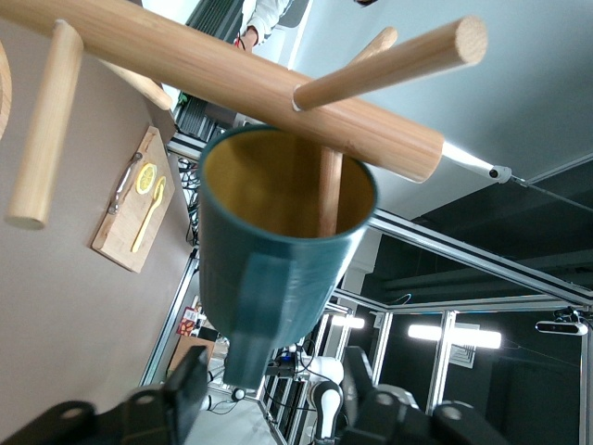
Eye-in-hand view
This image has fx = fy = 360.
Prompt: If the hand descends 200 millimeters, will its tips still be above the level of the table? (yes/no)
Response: Yes.

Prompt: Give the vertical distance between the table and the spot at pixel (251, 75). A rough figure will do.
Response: Its height is 204 millimeters.

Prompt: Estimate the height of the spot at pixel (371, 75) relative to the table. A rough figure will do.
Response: It's 241 millimeters up.

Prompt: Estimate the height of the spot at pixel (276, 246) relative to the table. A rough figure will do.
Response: Its height is 235 millimeters.

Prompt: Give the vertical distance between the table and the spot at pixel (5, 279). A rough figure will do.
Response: Its height is 0 millimeters.

